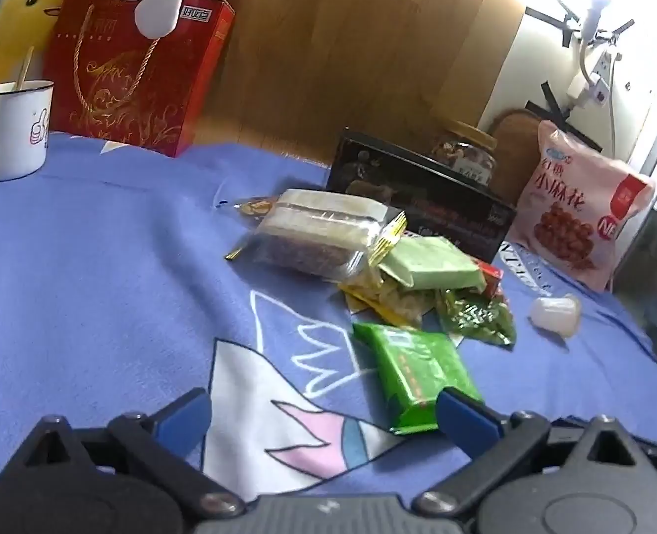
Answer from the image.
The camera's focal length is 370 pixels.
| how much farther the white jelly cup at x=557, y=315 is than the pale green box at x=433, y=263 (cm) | 6.7 |
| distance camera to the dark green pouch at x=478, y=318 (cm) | 28.1 |
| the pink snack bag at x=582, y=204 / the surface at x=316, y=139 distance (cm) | 44.2 |
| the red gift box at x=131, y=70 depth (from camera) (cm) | 32.8 |
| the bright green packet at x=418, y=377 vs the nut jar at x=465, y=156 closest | bright green packet |
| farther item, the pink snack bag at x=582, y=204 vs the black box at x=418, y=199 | pink snack bag |
